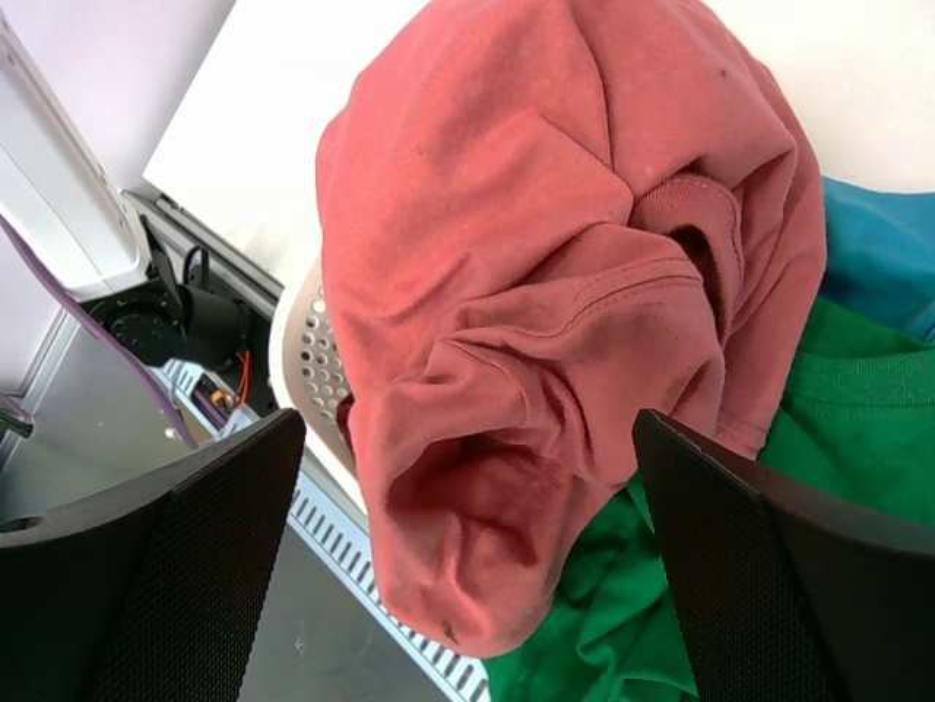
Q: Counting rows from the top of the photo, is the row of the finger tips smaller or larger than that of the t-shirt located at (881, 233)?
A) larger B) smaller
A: A) larger
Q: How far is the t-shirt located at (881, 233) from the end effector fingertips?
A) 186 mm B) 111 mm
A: A) 186 mm
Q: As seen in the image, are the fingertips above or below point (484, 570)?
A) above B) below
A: A) above
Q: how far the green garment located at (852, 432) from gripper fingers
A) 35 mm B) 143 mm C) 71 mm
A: B) 143 mm
